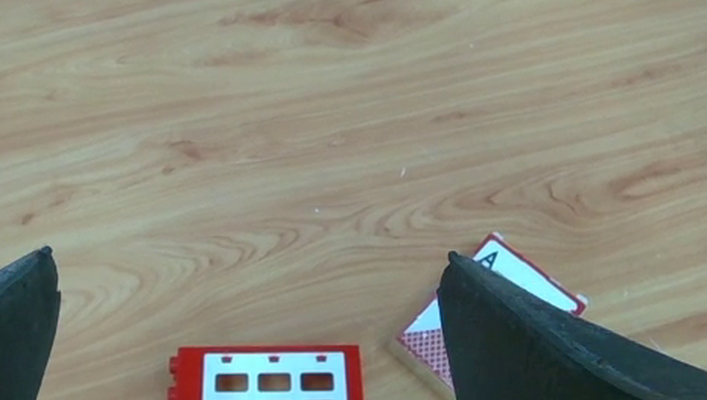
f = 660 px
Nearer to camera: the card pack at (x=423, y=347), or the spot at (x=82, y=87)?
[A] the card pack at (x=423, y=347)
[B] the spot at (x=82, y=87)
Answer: A
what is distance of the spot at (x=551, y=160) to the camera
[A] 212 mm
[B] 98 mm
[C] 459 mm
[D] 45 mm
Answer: C
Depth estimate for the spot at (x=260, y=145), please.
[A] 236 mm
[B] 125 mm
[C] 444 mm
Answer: C
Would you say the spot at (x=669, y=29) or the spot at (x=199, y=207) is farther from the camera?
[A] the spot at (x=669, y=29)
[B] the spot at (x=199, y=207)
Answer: A
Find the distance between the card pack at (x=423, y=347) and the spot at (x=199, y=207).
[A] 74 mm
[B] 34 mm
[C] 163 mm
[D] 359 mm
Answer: C
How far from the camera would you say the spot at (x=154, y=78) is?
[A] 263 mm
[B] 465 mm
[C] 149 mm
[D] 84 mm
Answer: B
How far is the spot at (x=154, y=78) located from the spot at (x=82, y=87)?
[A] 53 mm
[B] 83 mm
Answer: A
